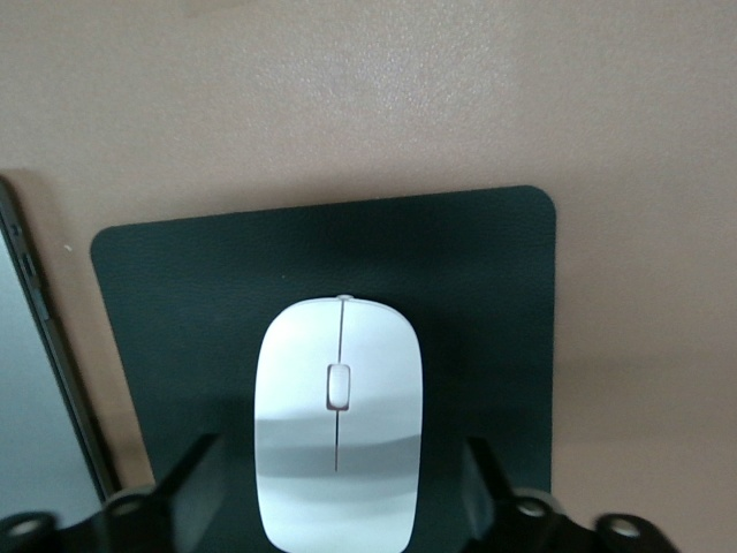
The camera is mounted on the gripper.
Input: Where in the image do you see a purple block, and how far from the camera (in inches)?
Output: not in view
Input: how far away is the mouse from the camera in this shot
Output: 6.1 inches
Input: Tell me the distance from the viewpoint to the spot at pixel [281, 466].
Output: 6.2 inches
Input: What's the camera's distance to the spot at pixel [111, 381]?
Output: 6.7 inches
